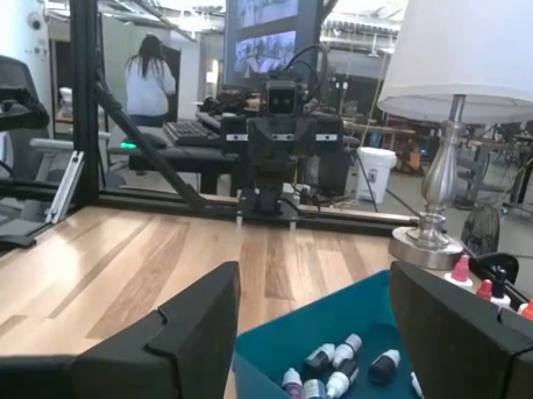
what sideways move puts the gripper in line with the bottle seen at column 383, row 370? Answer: Right 8.7 centimetres
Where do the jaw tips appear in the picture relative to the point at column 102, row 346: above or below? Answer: Above
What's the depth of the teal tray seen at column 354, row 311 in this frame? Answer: 41.6 centimetres
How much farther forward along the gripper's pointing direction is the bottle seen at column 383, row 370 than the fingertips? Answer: 18.3 centimetres
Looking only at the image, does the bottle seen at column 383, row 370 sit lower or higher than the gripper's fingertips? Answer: Lower
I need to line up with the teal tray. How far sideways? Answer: Right 7.2 centimetres
